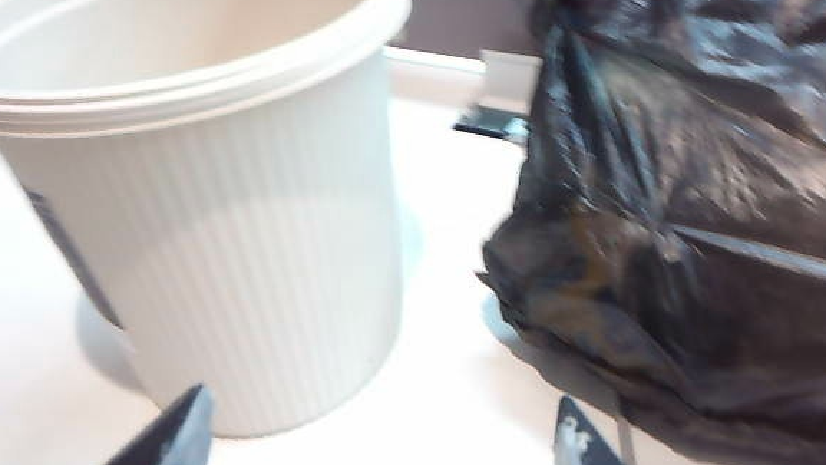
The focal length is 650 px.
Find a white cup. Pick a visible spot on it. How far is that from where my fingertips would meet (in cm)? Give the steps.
Where the fingertips would meet: pixel (380, 391), depth ≈ 9.6 cm
White cup: pixel (182, 96), depth ≈ 26.4 cm
Forward = object depth − fingertip depth = 26.4 − 9.6 = 16.8 cm
Right of the fingertips ≈ -9.5 cm
Down from the fingertips ≈ -5.3 cm
Distance = √(forward² + right² + down²) = √(16.8² + (-9.5)² + (-5.3)²) = 20.0 cm
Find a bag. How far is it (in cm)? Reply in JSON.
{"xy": [693, 243], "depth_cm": 34.1}
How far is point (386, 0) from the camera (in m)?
0.329
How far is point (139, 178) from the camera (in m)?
0.291
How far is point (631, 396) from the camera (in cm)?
39.1
